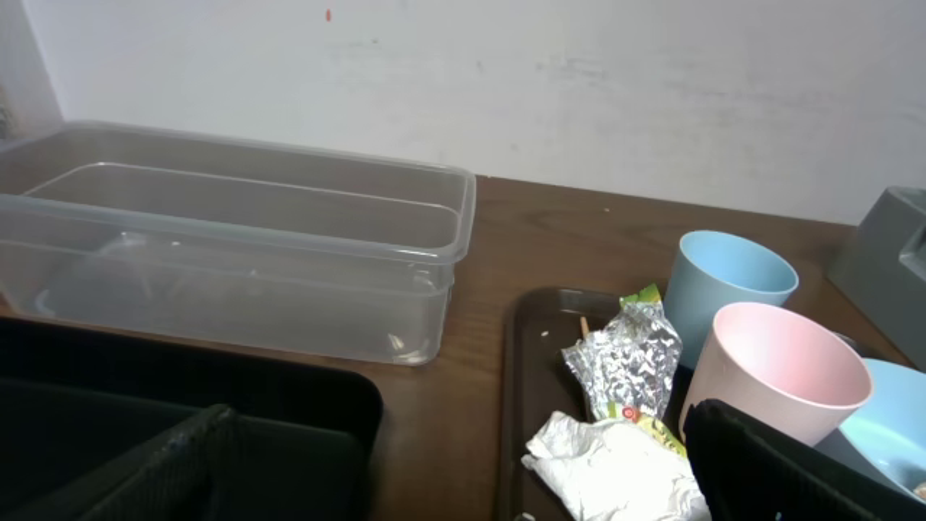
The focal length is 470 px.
Q: For the white napkin at <618, 478>, give the up-or-down offset from the gripper's boresight in the wrist image. (in cm) Round it. Digits only. Use signs: + is up.
A: -12
Q: Which way is the light blue cup at <702, 287> from the gripper, left or right?
A: right
Q: The pink cup at <779, 368>: how far in front of the fingers, along the direction the hand points, in cm? Round it. Digits only.
A: 15
Q: How much reach is still needed along the approach axis to get level with the white napkin at <618, 478>, in cm? Round it. Digits only.
A: 9
Q: Is the pink cup at <779, 368> on the left or right of the gripper as seen in the photo?
A: right
Q: Which way is the black tray at <97, 388>, left or right of the gripper jaws?
A: left
Q: Forward distance along the gripper's pointing direction, fingertips to the black tray at <97, 388>, in cm? Round it. Digits only.
A: 14
Q: Looking at the image, is the white napkin at <618, 478> situated on the gripper's left or right?
A: right
